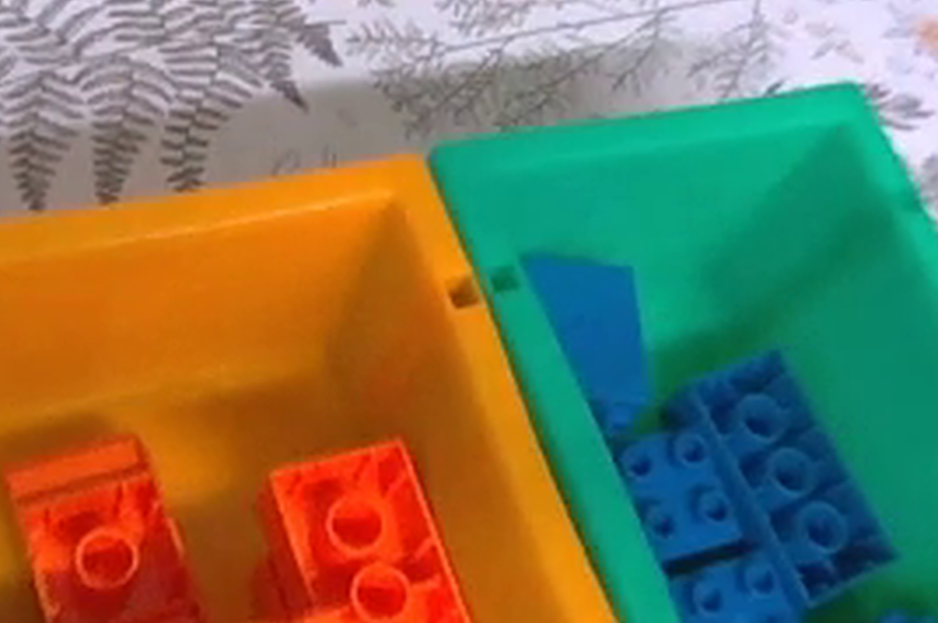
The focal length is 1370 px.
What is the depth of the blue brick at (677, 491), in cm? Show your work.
Physical size: about 3.3 cm
Edges: (655, 435), (704, 558)
Size in pixels = sqrt((704 - 655)^2 + (558 - 435)^2) = 132 px
Distance from the camera = focal length * physical size / size in pixels = 1370 * 3.3 / 132 = 34.2 cm
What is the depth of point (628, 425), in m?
0.338
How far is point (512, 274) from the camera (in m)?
0.290
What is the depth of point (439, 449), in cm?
29.9
